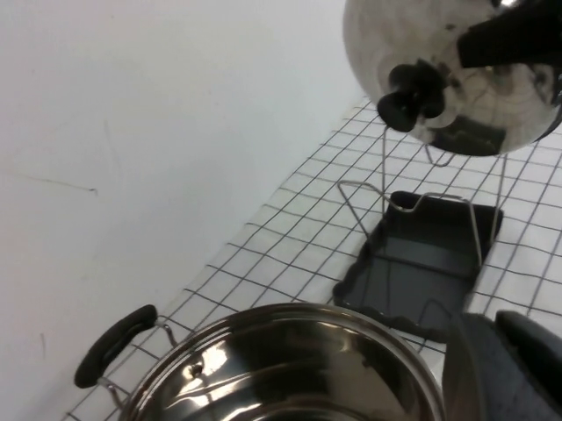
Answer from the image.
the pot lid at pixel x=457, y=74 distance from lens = 37 centimeters
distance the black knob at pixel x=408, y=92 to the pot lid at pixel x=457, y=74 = 4 centimeters
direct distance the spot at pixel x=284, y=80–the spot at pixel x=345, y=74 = 18 centimeters
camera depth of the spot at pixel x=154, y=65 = 53 centimeters
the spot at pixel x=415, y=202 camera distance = 70 centimeters
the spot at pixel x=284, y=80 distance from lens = 72 centimeters
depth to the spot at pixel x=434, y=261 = 63 centimeters
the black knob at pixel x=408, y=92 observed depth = 39 centimeters
